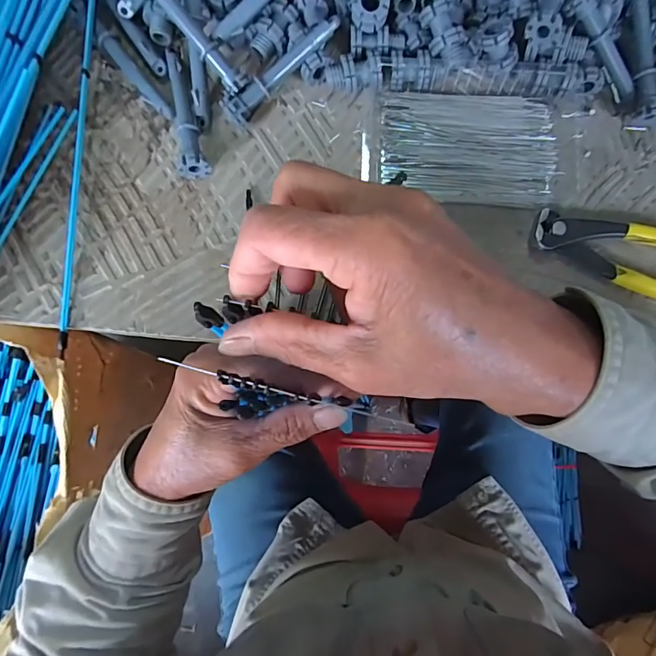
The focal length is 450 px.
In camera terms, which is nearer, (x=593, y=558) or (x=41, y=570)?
(x=41, y=570)

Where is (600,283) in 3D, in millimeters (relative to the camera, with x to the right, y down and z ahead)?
(192, -31, 302)

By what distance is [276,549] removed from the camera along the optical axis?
0.467m

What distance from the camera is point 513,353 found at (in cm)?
15.2

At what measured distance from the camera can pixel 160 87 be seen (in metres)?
0.341

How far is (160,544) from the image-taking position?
0.839 feet

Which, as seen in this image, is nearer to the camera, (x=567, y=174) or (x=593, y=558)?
(x=567, y=174)

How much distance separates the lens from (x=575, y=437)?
17.2cm

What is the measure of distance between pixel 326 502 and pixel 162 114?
0.396 meters

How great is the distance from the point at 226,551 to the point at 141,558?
0.269 m

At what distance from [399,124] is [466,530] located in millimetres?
394

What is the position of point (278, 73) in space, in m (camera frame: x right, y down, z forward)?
(-0.032, -0.173, 0.321)

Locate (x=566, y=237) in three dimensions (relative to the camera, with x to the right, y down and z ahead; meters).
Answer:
(0.165, -0.062, 0.299)

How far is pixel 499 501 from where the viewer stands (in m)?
0.459

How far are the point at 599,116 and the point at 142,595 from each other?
0.434 meters

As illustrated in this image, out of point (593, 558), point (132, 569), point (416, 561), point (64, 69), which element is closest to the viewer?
point (132, 569)

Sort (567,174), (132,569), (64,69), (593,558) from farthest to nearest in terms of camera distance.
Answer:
1. (593,558)
2. (64,69)
3. (567,174)
4. (132,569)

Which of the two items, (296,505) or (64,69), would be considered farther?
(296,505)

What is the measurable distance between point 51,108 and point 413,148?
25.6 centimetres

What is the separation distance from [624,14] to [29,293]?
45.2 centimetres

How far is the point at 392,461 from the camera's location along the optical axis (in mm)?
1022

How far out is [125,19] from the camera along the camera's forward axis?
13.20 inches

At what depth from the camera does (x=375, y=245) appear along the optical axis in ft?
0.448
